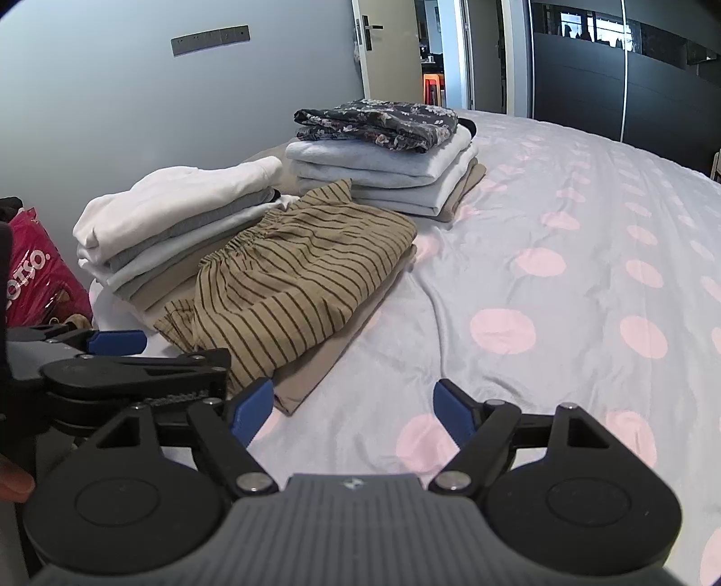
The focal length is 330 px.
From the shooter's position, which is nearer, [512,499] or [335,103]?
[512,499]

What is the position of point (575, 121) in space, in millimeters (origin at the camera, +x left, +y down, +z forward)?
(-1582, -1308, 1804)

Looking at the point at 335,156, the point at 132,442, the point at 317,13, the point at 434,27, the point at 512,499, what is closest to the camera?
the point at 512,499

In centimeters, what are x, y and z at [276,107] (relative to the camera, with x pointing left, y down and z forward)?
(43.3, -105.2, 157.5)

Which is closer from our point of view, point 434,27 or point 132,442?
point 132,442

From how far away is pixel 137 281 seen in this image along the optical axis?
1.167 ft

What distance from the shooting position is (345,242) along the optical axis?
1.245 ft

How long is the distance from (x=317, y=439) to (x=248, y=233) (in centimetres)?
27.4

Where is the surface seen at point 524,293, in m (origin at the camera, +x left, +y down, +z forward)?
(-0.200, -0.011, 0.369)

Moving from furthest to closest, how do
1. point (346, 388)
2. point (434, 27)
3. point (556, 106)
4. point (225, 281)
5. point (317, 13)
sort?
point (434, 27) → point (556, 106) → point (317, 13) → point (225, 281) → point (346, 388)

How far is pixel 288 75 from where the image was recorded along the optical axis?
1.53m

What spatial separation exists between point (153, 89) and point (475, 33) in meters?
3.30

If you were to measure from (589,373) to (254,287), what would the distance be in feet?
1.15

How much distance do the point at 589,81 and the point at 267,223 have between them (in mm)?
2512

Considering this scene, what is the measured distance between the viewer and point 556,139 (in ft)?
3.17

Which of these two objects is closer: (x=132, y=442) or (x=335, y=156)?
(x=132, y=442)

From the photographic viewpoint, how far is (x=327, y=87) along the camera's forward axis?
174.6cm

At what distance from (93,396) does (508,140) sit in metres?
1.15

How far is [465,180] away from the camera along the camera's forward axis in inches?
22.34

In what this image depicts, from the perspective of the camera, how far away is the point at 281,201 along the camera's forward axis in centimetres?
51.8

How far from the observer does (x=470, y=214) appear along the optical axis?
52.9 centimetres

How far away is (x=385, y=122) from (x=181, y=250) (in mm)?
320

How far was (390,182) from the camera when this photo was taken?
0.48m
